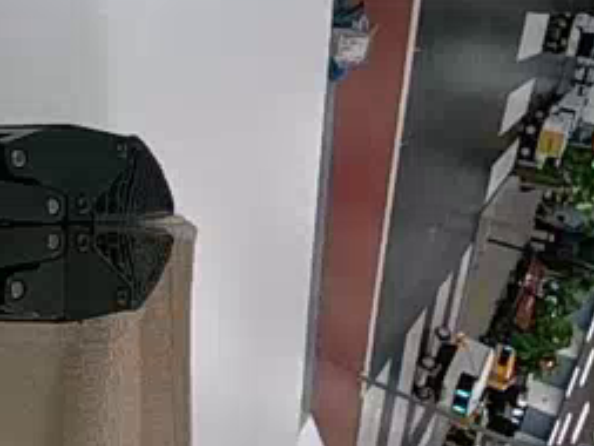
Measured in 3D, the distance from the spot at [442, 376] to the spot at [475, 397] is 0.5 m.
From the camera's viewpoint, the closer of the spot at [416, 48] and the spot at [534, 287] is the spot at [416, 48].
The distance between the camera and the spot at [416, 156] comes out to 3.5 m.
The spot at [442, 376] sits 5.3 m from the camera.
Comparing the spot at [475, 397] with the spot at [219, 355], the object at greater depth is the spot at [475, 397].
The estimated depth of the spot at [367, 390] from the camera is 4.0 m.
